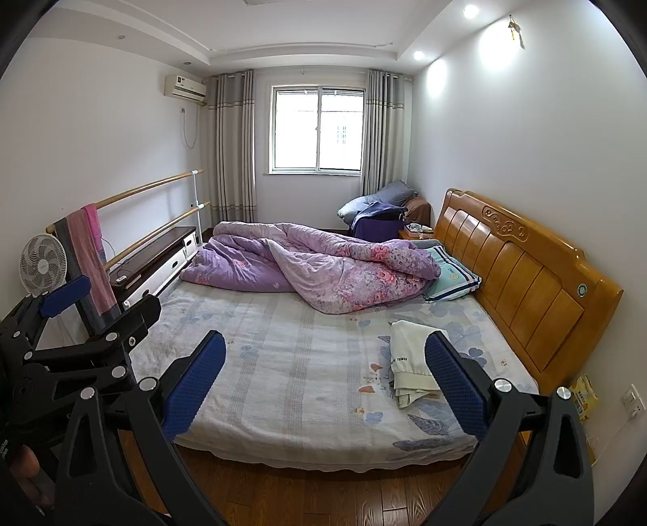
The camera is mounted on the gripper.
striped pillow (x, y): [453, 275]
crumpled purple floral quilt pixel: [324, 271]
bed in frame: True
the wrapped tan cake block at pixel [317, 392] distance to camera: Not in frame
